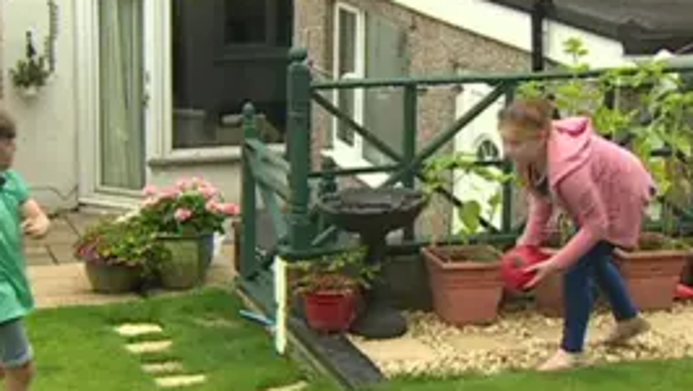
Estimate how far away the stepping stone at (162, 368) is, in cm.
783.2
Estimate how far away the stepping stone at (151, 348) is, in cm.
828.1
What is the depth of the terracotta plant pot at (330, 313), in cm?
732.4
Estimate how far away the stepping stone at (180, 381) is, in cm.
745.7
